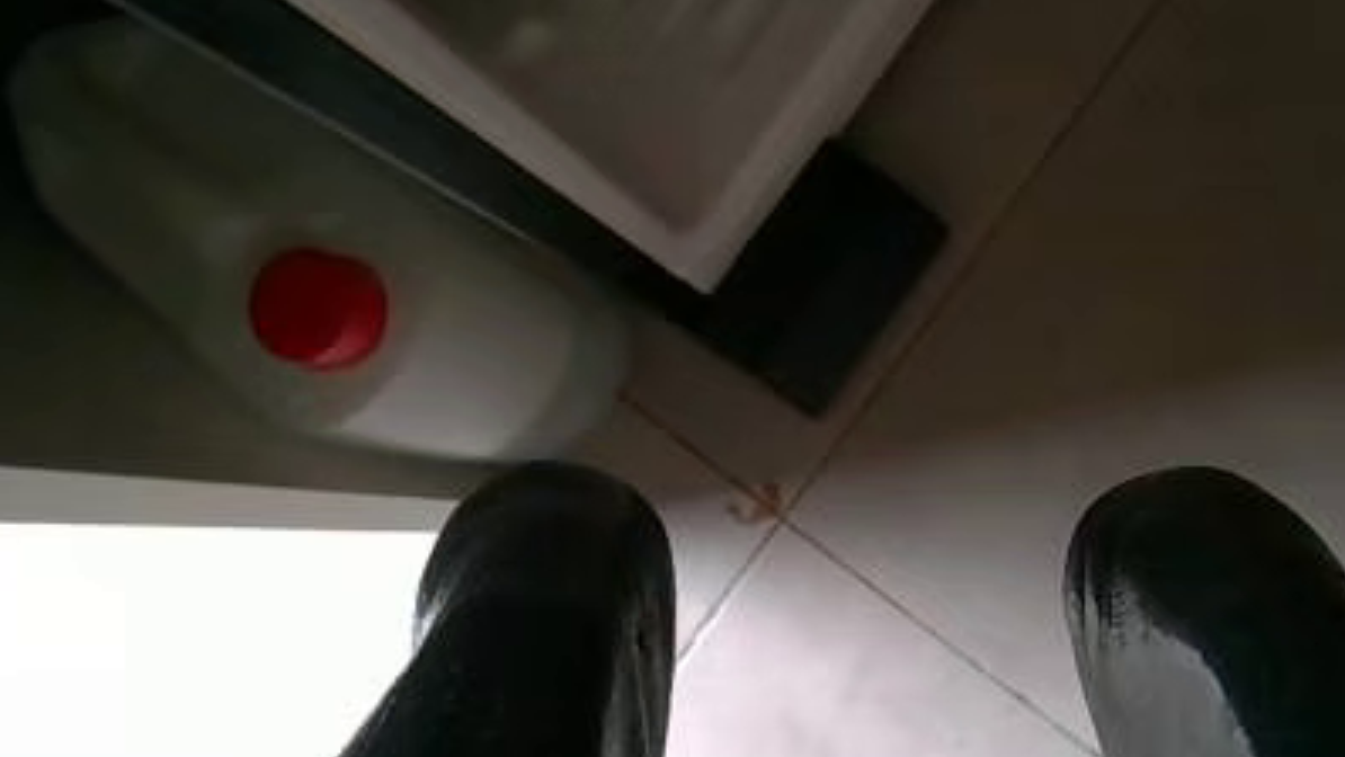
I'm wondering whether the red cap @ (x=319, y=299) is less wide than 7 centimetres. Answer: Yep.
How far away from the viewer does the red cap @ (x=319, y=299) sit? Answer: 45.3 centimetres.
